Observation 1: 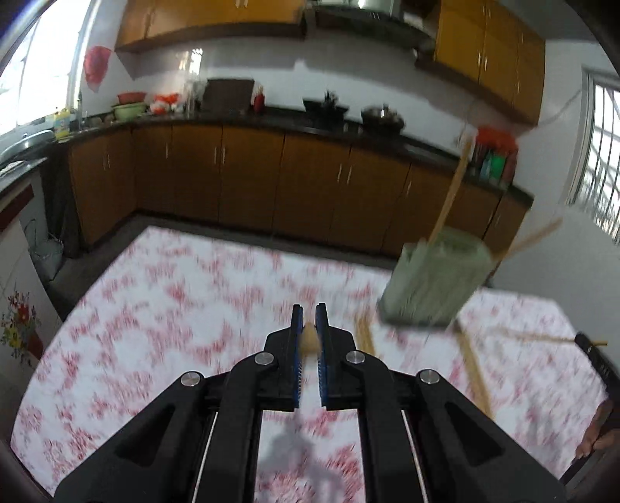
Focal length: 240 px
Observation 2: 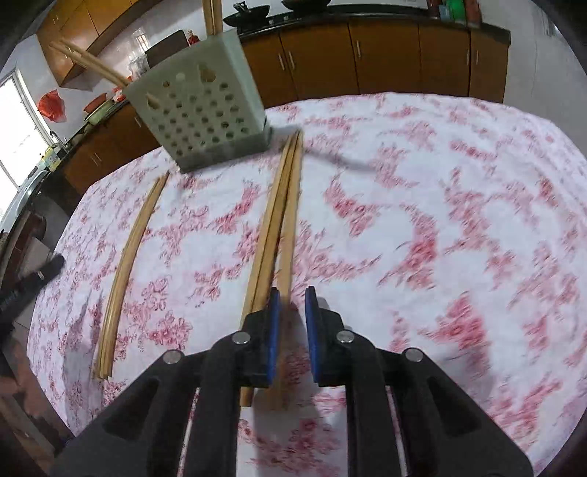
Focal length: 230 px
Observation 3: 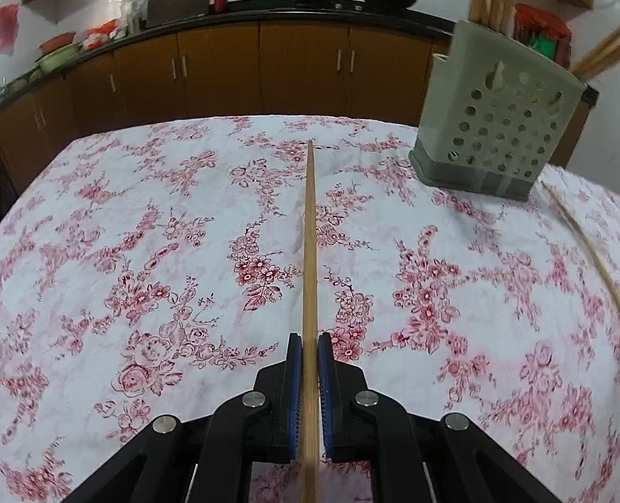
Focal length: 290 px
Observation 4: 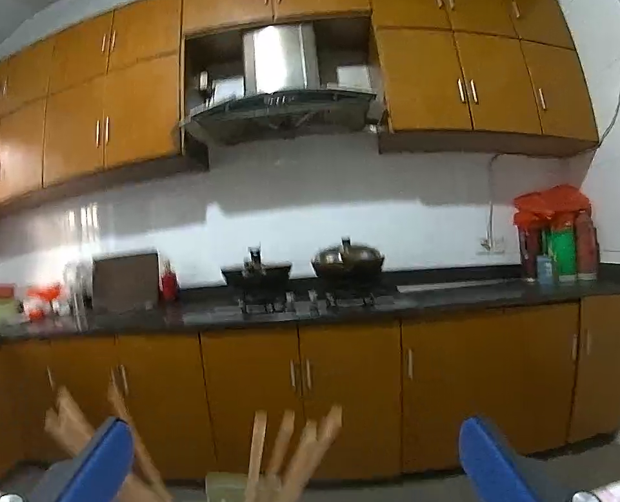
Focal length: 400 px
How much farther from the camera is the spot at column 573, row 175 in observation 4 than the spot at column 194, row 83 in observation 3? 2.4 feet
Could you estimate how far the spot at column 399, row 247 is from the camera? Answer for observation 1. around 5.1 feet
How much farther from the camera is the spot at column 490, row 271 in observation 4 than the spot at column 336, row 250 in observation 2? 5.8 feet
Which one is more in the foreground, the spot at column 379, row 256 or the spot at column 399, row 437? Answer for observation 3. the spot at column 399, row 437
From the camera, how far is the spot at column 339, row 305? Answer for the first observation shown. around 1.1 feet
